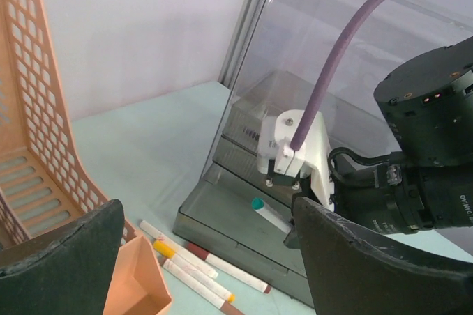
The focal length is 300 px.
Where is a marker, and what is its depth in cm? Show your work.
Pixel: (194, 273)
Edge pixels: (154, 242), (233, 300)
Size in the image = sqrt((233 - 154)**2 + (300 - 242)**2) = 98 px
Actual size ~ 12.1 cm
Depth = focal length * actual size / size in the image = 300 * 12.1 / 98 = 37.0 cm
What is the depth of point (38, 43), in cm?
28.8
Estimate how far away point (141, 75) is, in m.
0.595
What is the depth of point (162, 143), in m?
0.548
